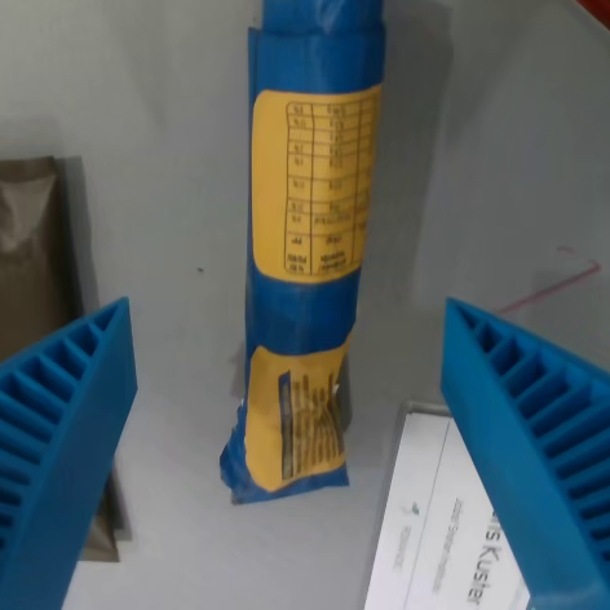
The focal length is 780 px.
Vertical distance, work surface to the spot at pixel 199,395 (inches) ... 0
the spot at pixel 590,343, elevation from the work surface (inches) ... 0
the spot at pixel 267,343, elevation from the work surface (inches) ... 1
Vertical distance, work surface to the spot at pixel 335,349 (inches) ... 1
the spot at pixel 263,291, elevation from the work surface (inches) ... 1
